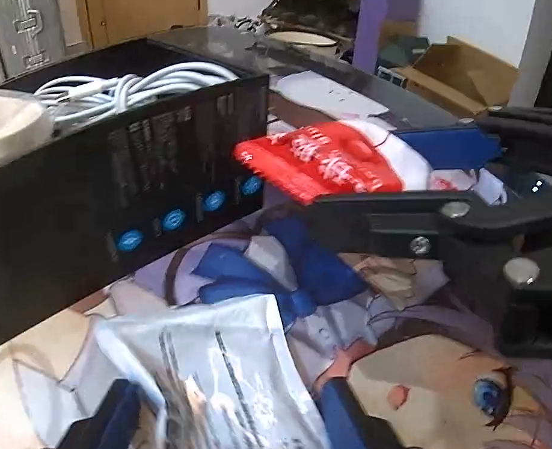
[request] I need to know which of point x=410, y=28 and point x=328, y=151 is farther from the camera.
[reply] point x=410, y=28
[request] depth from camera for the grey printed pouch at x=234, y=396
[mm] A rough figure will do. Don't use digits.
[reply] one hundred twelve millimetres
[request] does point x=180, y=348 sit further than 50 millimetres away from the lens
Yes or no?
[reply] yes
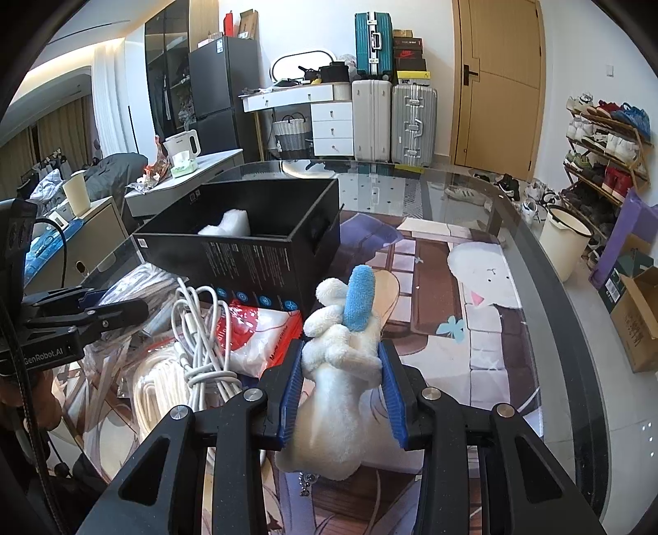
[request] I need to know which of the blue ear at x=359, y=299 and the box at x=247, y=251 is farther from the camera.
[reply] the box
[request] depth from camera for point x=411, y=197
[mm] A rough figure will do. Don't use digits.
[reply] three hundred eighty-five millimetres
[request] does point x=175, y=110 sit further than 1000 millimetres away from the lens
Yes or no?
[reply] yes
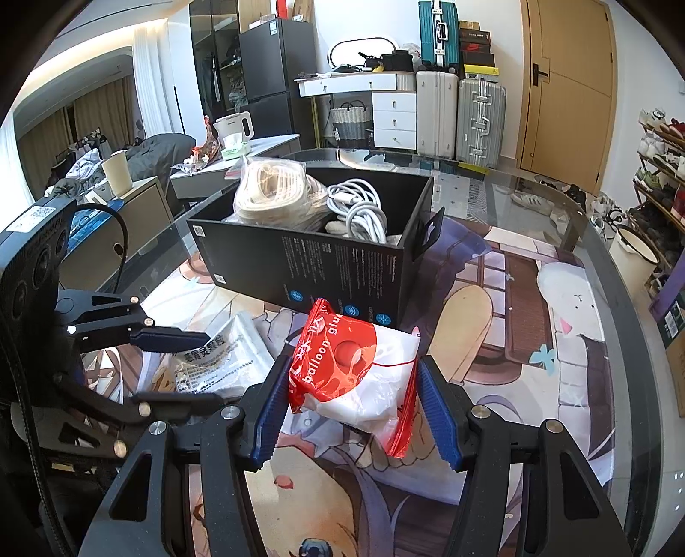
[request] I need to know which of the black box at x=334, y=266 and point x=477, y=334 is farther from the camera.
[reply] point x=477, y=334
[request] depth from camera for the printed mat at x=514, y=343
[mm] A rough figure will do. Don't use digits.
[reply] one hundred sixty-five millimetres
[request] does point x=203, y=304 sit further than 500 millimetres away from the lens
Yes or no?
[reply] no
